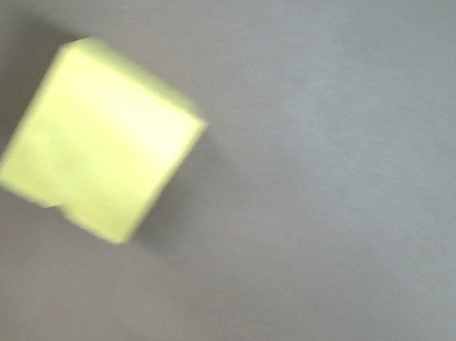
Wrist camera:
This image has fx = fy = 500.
To fit around the yellow block, the fingers should spread 5.8 centimetres.
The camera sees the yellow block at a depth of 18.6 centimetres.
